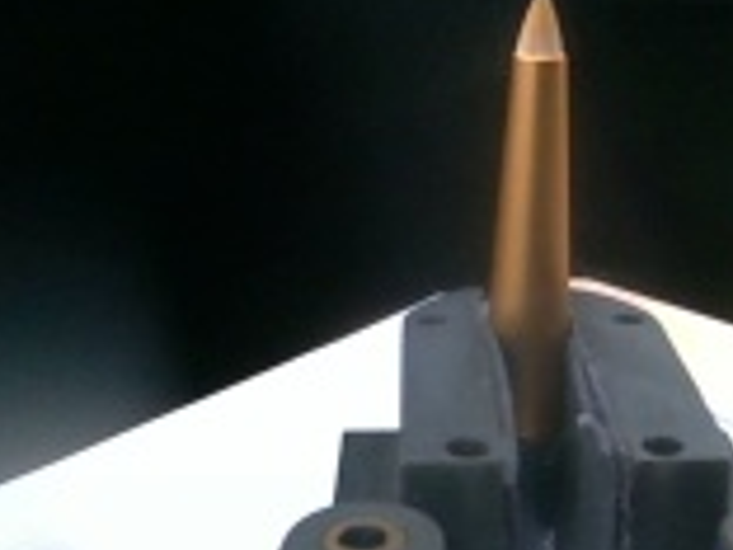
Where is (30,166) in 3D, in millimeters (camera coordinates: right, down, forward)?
(-409, -131, 1282)

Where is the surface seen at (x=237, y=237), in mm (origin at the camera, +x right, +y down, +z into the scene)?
(-178, -51, 1444)

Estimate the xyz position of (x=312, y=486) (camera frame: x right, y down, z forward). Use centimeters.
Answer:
(-2.4, 9.5, 45.9)

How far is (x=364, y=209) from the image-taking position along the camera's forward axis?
154.5 centimetres

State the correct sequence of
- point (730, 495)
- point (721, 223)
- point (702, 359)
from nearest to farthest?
1. point (730, 495)
2. point (702, 359)
3. point (721, 223)

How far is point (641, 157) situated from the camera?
1402mm

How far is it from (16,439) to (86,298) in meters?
0.200

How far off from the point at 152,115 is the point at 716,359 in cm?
98.0

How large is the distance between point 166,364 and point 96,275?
16.5 centimetres

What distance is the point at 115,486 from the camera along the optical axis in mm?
496

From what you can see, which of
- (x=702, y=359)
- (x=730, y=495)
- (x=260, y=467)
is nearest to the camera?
(x=730, y=495)

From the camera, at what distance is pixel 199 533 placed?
0.443 m

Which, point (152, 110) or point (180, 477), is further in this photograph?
point (152, 110)

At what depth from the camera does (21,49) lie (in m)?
1.255

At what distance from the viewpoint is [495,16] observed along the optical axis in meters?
1.475

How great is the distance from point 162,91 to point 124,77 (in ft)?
0.169

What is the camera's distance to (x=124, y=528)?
45.9 centimetres

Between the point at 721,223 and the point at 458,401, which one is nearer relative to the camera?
the point at 458,401

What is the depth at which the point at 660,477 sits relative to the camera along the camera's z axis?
0.073 metres

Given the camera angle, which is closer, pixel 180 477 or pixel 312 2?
pixel 180 477

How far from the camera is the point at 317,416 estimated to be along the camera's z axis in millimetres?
522

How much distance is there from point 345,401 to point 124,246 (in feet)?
2.930

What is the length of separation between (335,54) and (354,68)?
0.036 m
